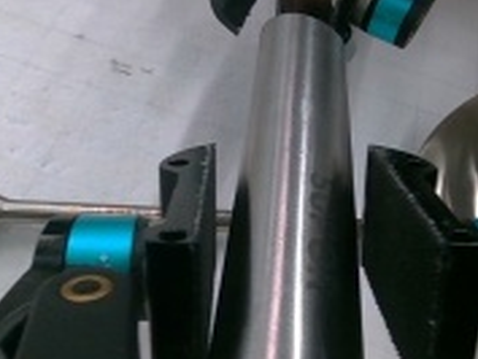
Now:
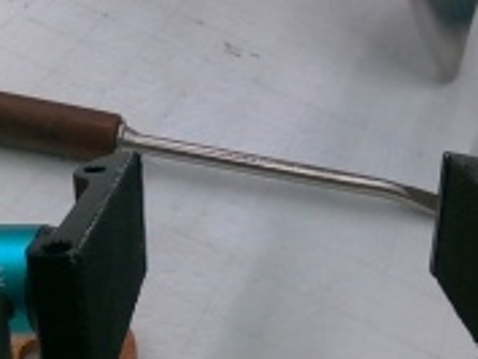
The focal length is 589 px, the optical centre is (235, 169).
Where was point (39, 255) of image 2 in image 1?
on the gripper
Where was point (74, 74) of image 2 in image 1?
out of view
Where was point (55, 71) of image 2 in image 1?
out of view
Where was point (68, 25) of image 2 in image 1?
out of view
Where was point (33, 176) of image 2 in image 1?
out of view
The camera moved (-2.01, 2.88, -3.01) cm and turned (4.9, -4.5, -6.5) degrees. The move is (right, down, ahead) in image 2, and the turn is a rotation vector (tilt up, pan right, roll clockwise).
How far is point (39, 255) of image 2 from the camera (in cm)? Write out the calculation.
In image 1: it moves with the camera, so can't triangulate
Depth: about 7.3 cm
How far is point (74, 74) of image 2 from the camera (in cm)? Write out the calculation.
In image 1: out of view, so can't triangulate
Depth: about 22.9 cm
